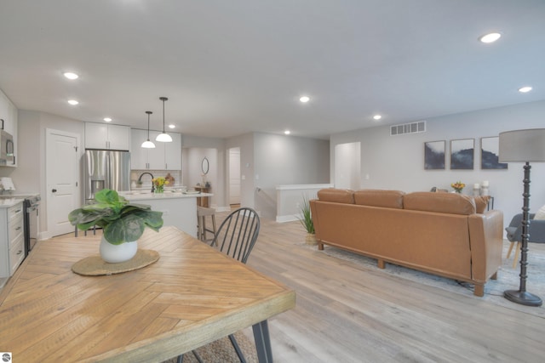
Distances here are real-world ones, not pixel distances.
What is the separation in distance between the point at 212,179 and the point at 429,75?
700 centimetres

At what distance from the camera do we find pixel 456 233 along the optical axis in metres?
2.48

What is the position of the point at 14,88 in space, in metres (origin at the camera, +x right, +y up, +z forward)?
(-3.44, 1.24, 3.41)

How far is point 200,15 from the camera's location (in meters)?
1.94

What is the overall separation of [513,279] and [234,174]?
7.93 metres

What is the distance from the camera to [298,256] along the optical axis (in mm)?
3619

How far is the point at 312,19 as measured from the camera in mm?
1991

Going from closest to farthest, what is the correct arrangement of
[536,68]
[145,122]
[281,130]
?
[536,68] < [145,122] < [281,130]

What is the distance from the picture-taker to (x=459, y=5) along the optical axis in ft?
5.99

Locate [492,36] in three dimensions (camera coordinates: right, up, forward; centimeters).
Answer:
(190, 126, 220)

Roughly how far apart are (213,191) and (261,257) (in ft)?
17.7

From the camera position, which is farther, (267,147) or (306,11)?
(267,147)

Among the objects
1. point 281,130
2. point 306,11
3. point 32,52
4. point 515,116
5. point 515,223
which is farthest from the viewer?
point 281,130

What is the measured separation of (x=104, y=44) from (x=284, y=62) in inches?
67.1

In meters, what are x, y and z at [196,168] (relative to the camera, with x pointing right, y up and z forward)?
(-2.76, 0.46, 9.24)

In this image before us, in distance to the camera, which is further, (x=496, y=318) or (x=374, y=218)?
(x=374, y=218)

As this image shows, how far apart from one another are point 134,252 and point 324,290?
1924 mm

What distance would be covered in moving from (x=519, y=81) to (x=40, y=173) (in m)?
7.55

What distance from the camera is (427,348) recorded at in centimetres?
171

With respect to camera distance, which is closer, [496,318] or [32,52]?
[496,318]

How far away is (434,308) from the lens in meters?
2.21

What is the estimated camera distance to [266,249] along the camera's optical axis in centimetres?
395

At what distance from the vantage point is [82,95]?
3.72 m
